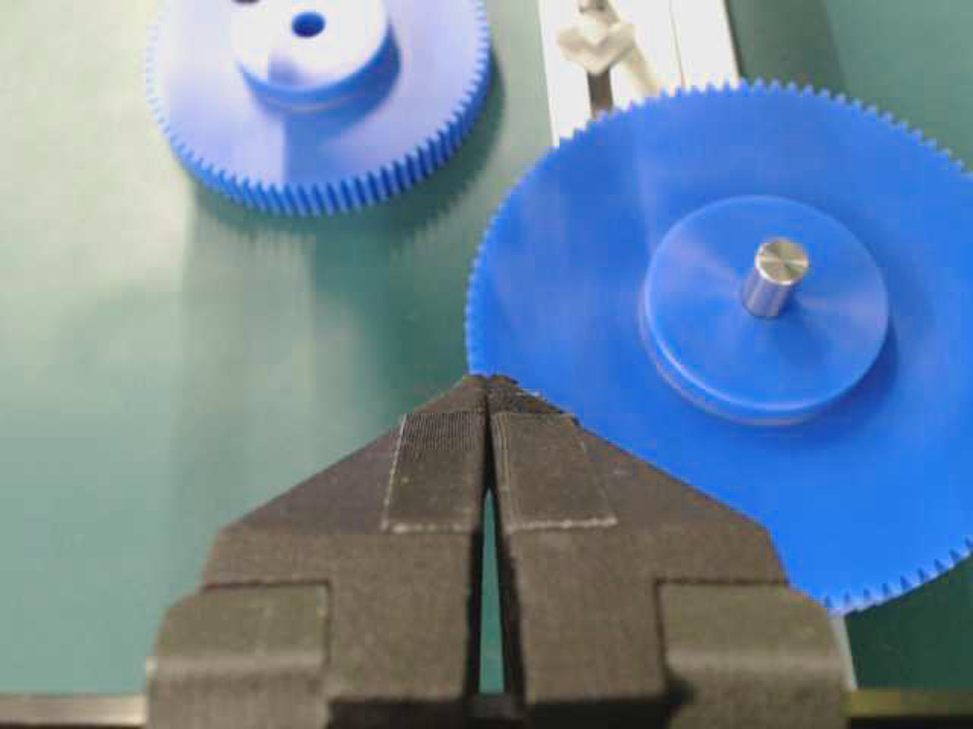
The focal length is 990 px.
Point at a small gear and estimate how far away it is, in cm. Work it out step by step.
Pixel: (301, 107)
Opposite edges: (152, 107), (481, 107)
Size in the image = 481 - 152 = 329 px
True size: about 11.2 cm
Distance = focal length * true size / size in the image = 990 * 11.2 / 329 = 33.7 cm
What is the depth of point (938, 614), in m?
0.27
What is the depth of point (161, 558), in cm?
28.8
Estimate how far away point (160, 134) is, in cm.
35.1
